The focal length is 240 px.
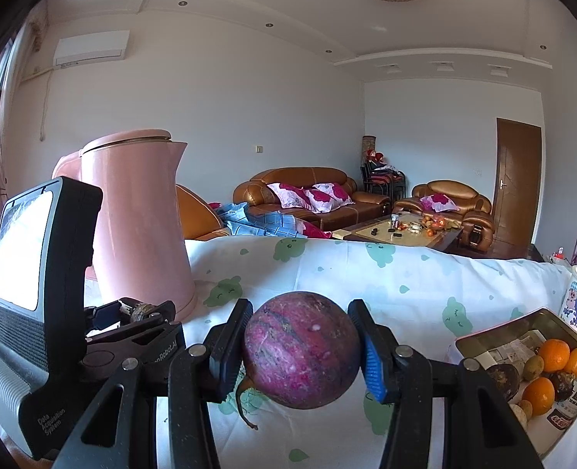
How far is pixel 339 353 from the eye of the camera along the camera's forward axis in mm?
75

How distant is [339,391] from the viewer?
0.073 metres

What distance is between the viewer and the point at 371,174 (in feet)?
12.652

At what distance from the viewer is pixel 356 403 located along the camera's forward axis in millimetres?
155

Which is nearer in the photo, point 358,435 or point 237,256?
point 358,435

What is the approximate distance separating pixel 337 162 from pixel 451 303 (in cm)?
388.2

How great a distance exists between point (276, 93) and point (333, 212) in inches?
70.09

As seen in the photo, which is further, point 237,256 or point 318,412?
point 237,256

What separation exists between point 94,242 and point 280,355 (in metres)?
0.260

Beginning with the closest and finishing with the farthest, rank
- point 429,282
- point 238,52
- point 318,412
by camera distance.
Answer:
point 318,412
point 429,282
point 238,52

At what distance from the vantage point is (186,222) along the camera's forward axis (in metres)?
1.120

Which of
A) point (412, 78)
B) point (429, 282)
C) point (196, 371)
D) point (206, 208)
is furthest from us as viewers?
point (412, 78)

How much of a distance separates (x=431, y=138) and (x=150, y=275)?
451.8 cm

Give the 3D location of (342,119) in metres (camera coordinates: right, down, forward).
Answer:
(0.944, -2.044, 3.789)

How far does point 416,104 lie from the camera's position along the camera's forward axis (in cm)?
343.8

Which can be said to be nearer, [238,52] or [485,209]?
[238,52]

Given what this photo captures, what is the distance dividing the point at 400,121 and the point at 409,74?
0.998 m

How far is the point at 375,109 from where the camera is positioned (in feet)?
13.251

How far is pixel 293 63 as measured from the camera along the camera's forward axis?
111.26 inches

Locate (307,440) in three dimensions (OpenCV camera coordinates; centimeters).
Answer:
(1.2, 15.0, 12.4)

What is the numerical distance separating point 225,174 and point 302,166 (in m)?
1.227

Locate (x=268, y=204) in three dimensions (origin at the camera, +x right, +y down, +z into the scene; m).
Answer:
(-0.210, -0.310, 2.467)

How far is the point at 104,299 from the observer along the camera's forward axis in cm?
23.4
